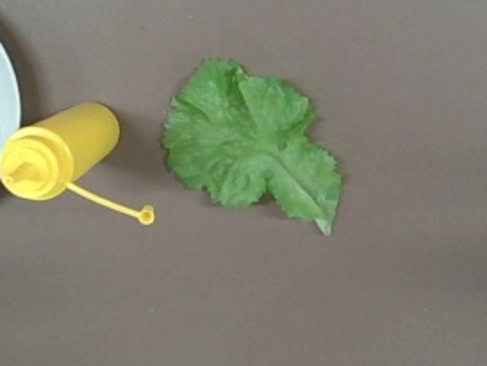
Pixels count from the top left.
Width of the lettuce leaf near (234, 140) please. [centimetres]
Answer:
14.1
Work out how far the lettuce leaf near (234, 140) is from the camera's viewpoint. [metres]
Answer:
0.560
